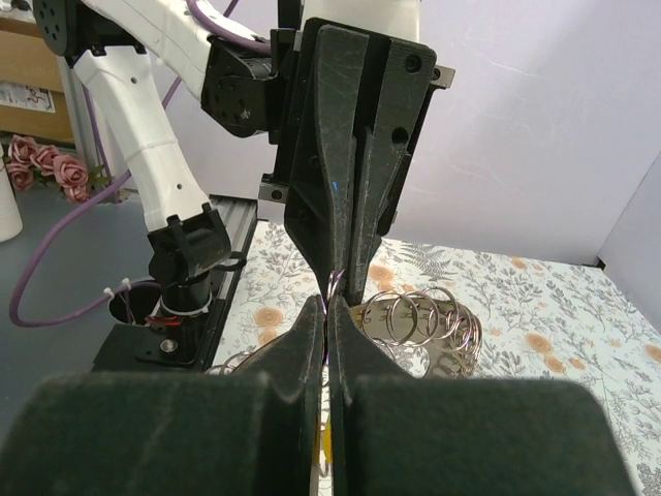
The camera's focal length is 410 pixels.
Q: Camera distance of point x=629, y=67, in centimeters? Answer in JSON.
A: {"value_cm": 67.3}
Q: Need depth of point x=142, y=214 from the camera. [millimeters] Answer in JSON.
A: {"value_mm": 735}
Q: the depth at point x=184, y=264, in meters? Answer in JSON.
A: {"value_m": 0.454}
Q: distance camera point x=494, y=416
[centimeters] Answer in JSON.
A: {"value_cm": 3.2}
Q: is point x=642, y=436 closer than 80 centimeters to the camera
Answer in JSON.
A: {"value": true}
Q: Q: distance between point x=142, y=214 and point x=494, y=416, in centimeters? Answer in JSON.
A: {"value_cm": 79.2}
